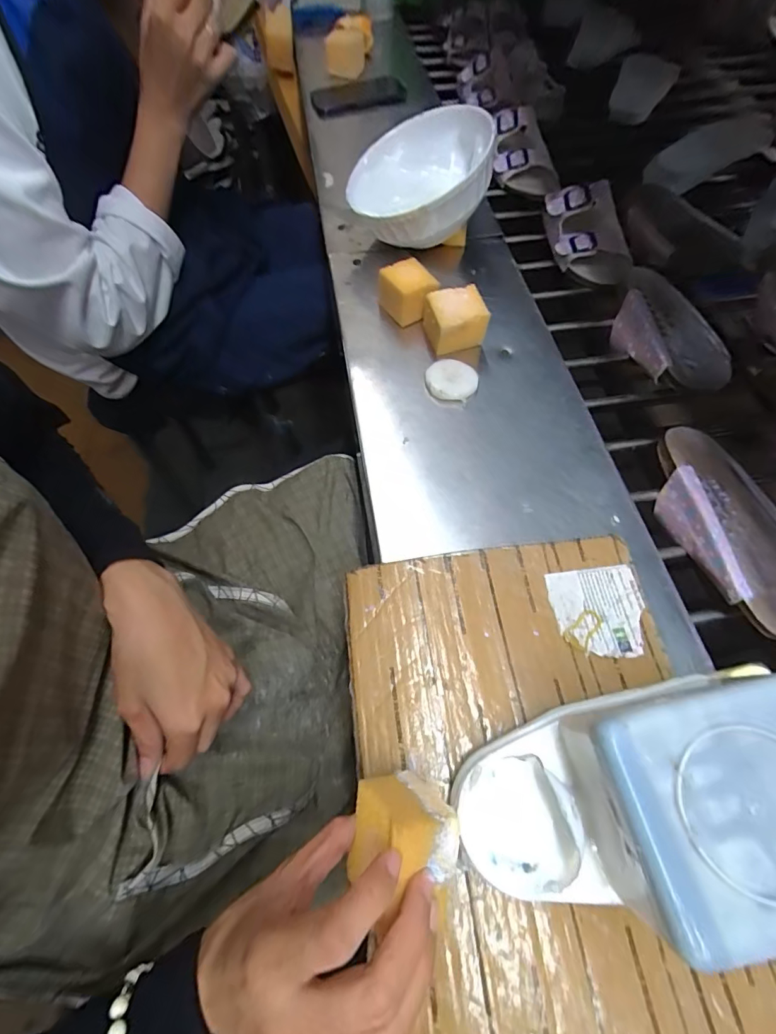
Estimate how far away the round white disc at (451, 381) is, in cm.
45.6
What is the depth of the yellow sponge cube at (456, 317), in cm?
47.3
